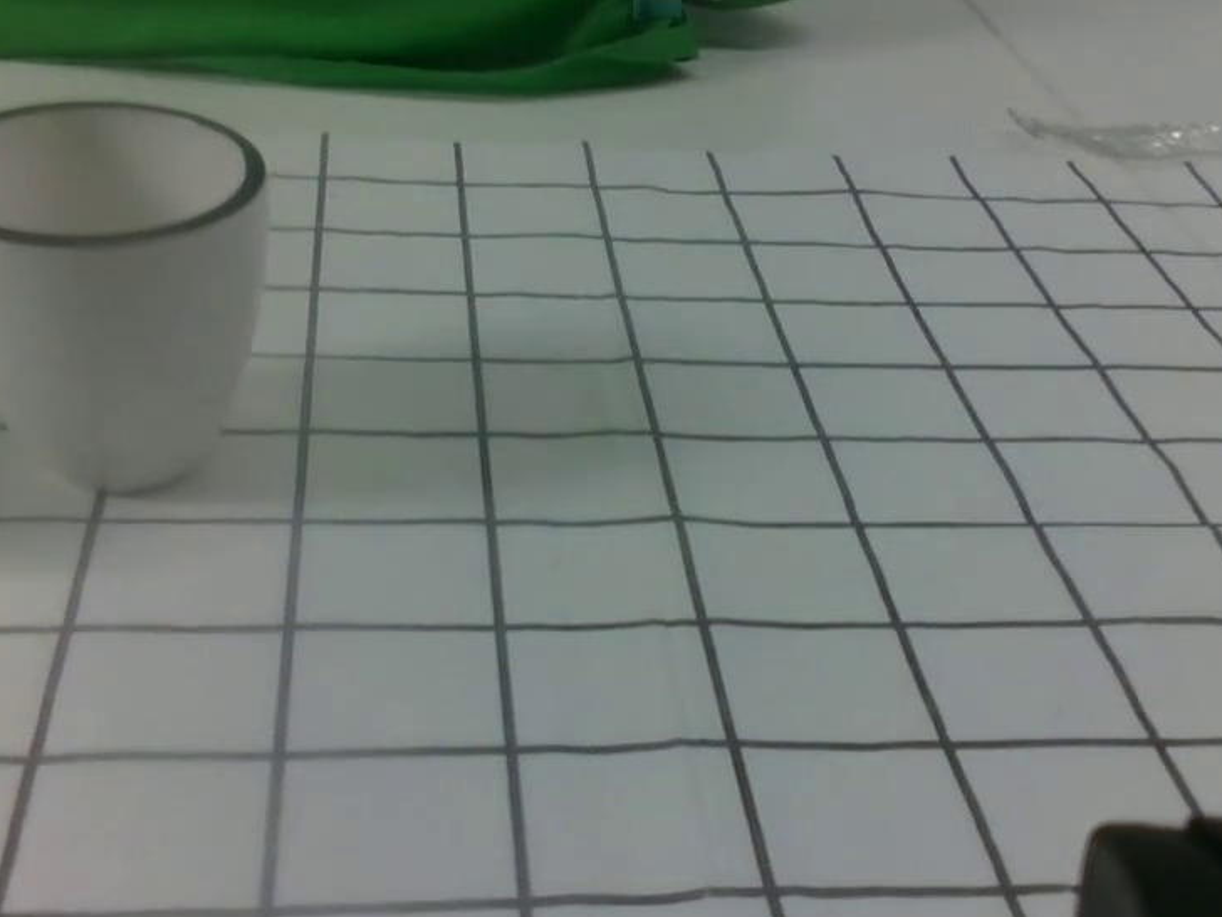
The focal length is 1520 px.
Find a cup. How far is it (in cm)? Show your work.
Position in the image: (89, 202)
Endpoints: (86, 103), (86, 486)
Span in pixels = 486 - 103 = 383 px
Actual span ≈ 9.3 cm
Distance from the camera = focal length · actual span / span in pixels = 1520 · 9.3 / 383 = 36.9 cm
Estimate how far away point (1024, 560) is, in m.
0.385
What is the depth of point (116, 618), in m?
0.339
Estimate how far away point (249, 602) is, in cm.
34.7
